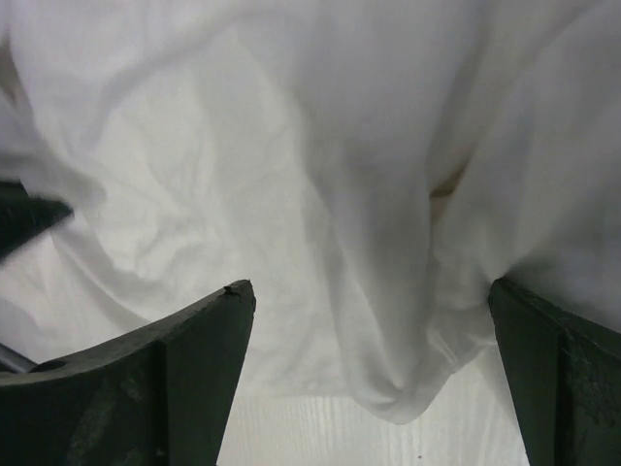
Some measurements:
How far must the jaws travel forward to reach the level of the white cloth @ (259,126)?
Close to 7.5 cm.
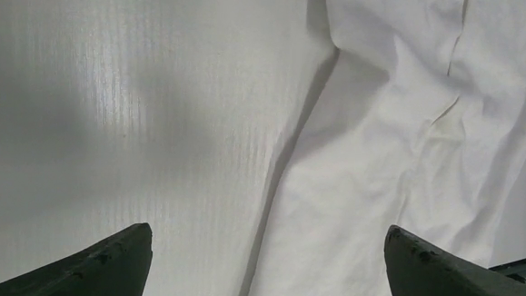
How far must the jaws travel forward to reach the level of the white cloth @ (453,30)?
Close to 13.8 cm.
